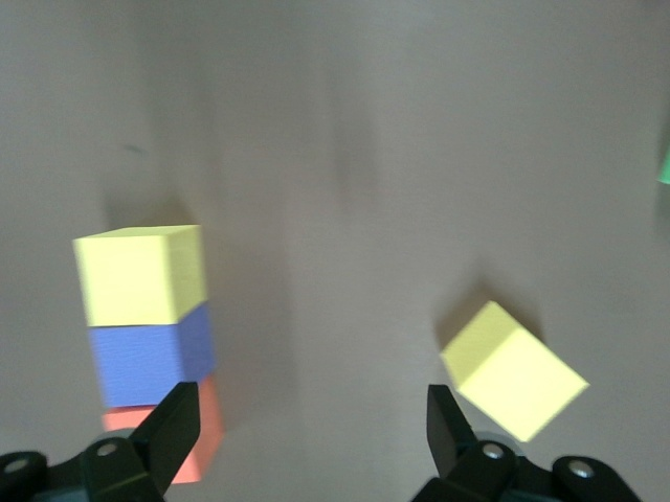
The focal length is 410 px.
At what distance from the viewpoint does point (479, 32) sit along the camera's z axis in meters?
0.286

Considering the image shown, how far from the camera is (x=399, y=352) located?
0.334m

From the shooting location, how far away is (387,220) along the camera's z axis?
31.3 centimetres

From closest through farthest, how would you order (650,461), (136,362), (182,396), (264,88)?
(182,396) → (136,362) → (264,88) → (650,461)

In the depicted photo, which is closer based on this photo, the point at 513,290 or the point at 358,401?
the point at 513,290

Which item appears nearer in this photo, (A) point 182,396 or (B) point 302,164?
(A) point 182,396

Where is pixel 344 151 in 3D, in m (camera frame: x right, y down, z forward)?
(0.005, -0.079, 0.306)

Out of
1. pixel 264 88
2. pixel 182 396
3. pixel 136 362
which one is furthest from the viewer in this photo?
pixel 264 88

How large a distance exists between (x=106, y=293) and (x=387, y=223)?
205 mm

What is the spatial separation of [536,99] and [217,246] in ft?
0.869

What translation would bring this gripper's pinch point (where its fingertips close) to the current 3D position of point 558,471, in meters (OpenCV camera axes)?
(0.064, -0.010, -0.066)

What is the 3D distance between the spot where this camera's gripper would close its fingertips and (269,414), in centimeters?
20.7

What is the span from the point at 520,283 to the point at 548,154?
10.0cm

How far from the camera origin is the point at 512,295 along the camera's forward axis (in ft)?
1.049

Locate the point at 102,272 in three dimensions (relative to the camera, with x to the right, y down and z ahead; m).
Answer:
(-0.157, 0.011, 0.268)

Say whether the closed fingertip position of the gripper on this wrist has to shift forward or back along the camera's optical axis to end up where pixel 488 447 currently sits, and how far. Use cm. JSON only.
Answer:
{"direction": "back", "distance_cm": 5.6}

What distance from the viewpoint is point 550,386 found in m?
0.268

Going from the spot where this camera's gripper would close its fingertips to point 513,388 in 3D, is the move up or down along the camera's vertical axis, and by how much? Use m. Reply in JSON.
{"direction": "down", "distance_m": 0.027}

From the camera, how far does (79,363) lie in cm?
35.1

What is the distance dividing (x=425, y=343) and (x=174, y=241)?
0.685ft

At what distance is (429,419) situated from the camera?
148mm

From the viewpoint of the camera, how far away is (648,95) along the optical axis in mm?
288

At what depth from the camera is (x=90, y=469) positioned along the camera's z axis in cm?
9.8

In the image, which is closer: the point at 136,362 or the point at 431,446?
the point at 431,446

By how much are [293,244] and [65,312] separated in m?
0.207

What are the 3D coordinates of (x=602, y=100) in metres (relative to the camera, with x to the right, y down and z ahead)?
(0.191, -0.112, 0.290)

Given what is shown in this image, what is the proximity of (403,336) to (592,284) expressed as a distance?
152mm
